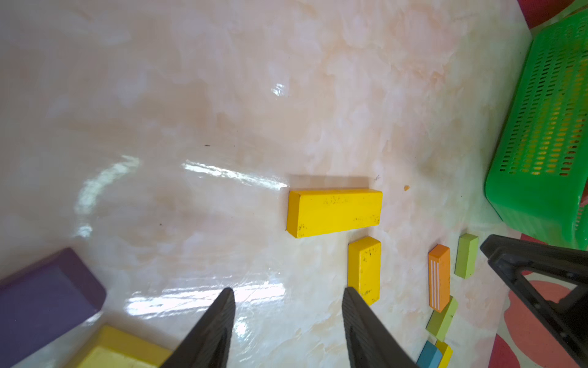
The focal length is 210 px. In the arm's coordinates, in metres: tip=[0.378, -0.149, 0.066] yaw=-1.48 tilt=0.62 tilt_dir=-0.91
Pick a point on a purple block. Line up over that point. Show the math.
Purple block: at (54, 294)
Where the gripper would land: (249, 248)
Error right in the picture ≈ -0.089 m
Error up in the picture ≈ 0.008 m (measured in the arm's xy plane; from this camera angle, the point appears below the landing spot)
Picture right, in the arm's axes = (cos(yaw), sin(yaw)) = (cos(-1.48), sin(-1.48)) = (0.091, -0.996)
Picture up, in the arm's axes = (-sin(yaw), cos(yaw)) = (0.996, 0.091)
Move = error right × picture right + error up × picture up = -0.089 × (0.091, -0.996) + 0.008 × (0.996, 0.091) = (0.000, 0.089) m
Goal = tip + move = (0.378, -0.149) + (0.000, 0.089) = (0.378, -0.060) m
Length of the move = √(0.000² + 0.089²) = 0.089 m
Already lined up (within 0.02 m)? 0.089 ≥ 0.02, so no
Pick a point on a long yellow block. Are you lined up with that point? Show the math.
Long yellow block: at (340, 210)
Where the gripper would land: (249, 248)
Error right in the picture ≈ 0.069 m
Error up in the picture ≈ 0.019 m
Picture right, in the arm's axes = (cos(yaw), sin(yaw)) = (cos(-1.48), sin(-1.48)) = (0.091, -0.996)
Picture up, in the arm's axes = (-sin(yaw), cos(yaw)) = (0.996, 0.091)
Move = error right × picture right + error up × picture up = 0.069 × (0.091, -0.996) + 0.019 × (0.996, 0.091) = (0.025, -0.067) m
Goal = tip + move = (0.378, -0.149) + (0.025, -0.067) = (0.403, -0.216) m
Length of the move = √(0.025² + (-0.067)²) = 0.072 m
Lined up (within 0.02 m)? 0.072 ≥ 0.02, so no
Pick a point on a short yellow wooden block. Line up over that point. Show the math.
Short yellow wooden block: at (444, 348)
Where the gripper would land: (249, 248)
Error right in the picture ≈ 0.304 m
Error up in the picture ≈ -0.226 m
Picture right, in the arm's axes = (cos(yaw), sin(yaw)) = (cos(-1.48), sin(-1.48)) = (0.091, -0.996)
Picture up, in the arm's axes = (-sin(yaw), cos(yaw)) = (0.996, 0.091)
Move = error right × picture right + error up × picture up = 0.304 × (0.091, -0.996) + (-0.226) × (0.996, 0.091) = (-0.197, -0.323) m
Goal = tip + move = (0.378, -0.149) + (-0.197, -0.323) = (0.181, -0.472) m
Length of the move = √((-0.197)² + (-0.323)²) = 0.378 m
Already lined up (within 0.02 m)? 0.378 ≥ 0.02, so no
